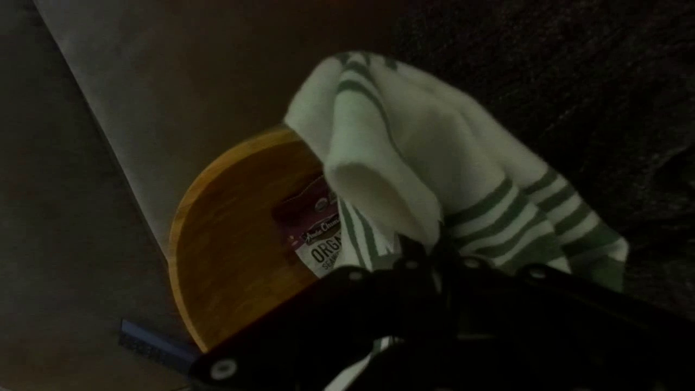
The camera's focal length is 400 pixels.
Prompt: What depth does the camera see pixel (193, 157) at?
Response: Relative to the camera, pixel (193, 157) sits at a depth of 40.1 centimetres.

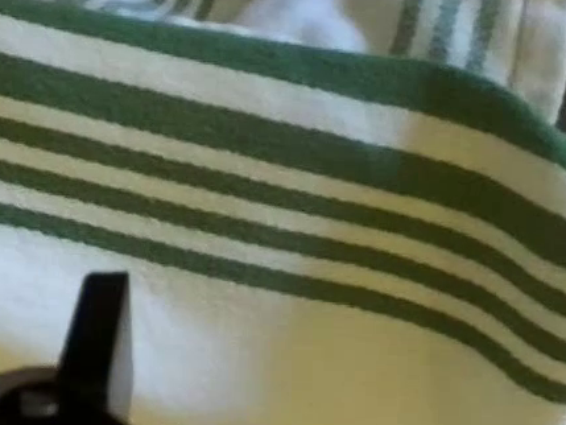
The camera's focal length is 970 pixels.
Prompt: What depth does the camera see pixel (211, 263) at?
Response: Relative to the camera, pixel (211, 263) sits at a depth of 27.1 centimetres.

